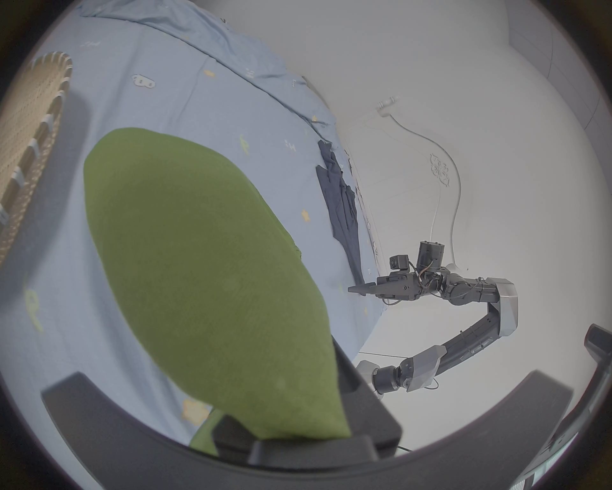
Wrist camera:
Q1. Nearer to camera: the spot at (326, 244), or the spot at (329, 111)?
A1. spot at (326, 244)

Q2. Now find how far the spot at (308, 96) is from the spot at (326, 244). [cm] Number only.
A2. 70.3

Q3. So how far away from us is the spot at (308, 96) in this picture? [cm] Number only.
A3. 60.4

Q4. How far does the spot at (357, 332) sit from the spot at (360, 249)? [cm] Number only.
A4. 38.2

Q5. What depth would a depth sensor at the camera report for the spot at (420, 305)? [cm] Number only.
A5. 85.1

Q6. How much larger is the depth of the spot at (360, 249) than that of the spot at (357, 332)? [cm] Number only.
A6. 25.5

